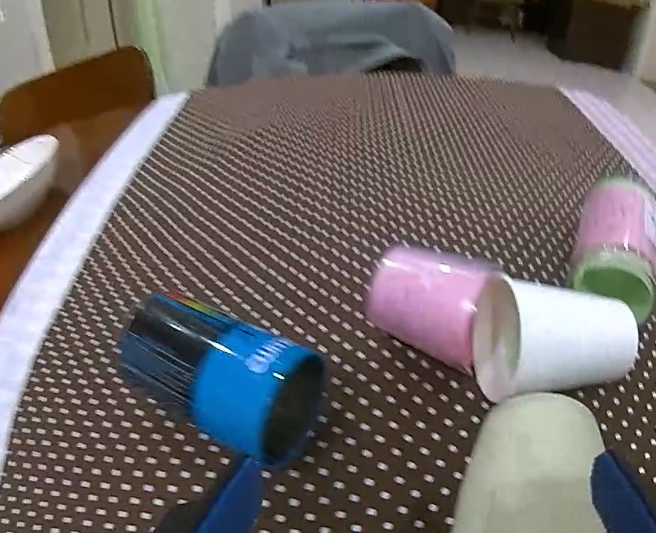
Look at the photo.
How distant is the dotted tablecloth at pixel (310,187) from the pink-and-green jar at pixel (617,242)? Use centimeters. 28.2
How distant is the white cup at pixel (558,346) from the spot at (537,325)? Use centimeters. 1.8
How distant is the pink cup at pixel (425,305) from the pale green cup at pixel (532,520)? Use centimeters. 13.6
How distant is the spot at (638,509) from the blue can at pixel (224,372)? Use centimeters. 18.2
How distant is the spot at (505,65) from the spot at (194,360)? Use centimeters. 342.8
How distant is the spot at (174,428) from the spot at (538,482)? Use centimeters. 20.9
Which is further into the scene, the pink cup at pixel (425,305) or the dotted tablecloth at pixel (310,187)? dotted tablecloth
